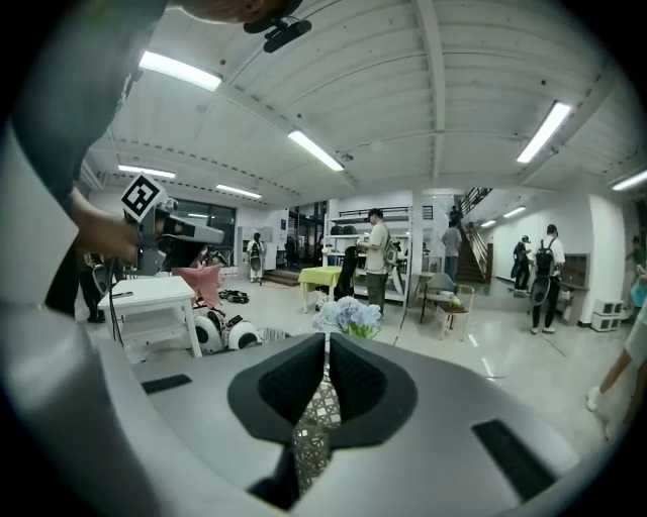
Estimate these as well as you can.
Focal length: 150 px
Operator: Is the spot at pixel x=416, y=257 nearer the camera than the spot at pixel x=242, y=254, or is it the reverse? Use a full sentence.
Robot: Looking at the spot at pixel x=416, y=257 and the spot at pixel x=242, y=254, the camera sits closer to the spot at pixel x=416, y=257.
Operator: Between the spot at pixel x=255, y=302 and the spot at pixel x=267, y=216, what's the distance? Use a full sentence.
Robot: The Euclidean distance from the spot at pixel x=255, y=302 to the spot at pixel x=267, y=216 measures 344cm.
Operator: Along the viewing direction, how far away is the spot at pixel x=267, y=216? Use a full sentence.
Robot: By my estimate, the spot at pixel x=267, y=216 is 516cm from the camera.
